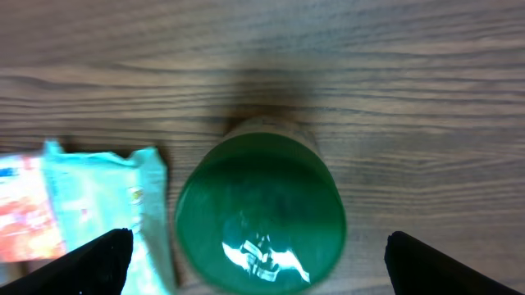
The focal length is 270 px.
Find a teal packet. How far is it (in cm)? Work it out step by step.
Location: (107, 188)
Opposite edges: (57, 221), (165, 213)
Span in pixels = √((165 − 57)² + (221 − 213)²) = 108 px
Physical span ≈ 7.1 cm
Distance from the camera = focal length × physical span ÷ span in pixels = 270 × 7.1 ÷ 108 = 17.8 cm
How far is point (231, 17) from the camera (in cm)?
16.1
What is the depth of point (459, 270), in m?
0.065
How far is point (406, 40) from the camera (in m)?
0.156
